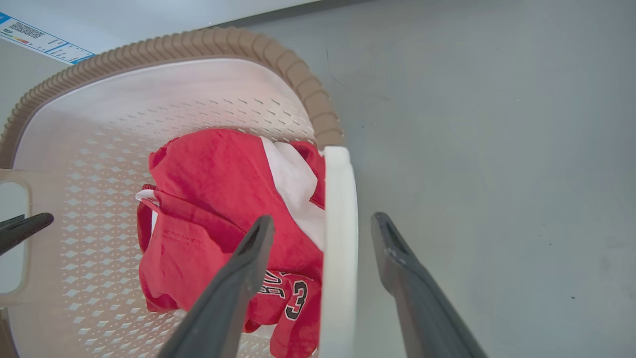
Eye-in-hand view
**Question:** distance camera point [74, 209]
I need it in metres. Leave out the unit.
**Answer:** 0.212

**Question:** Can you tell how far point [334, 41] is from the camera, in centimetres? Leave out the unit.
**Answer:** 23.2

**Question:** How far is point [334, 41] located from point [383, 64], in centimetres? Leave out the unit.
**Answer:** 5.6

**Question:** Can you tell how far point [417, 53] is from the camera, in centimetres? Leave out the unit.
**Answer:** 20.4

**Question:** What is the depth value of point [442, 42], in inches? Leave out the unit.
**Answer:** 7.8

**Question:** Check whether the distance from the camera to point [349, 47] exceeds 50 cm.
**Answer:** No

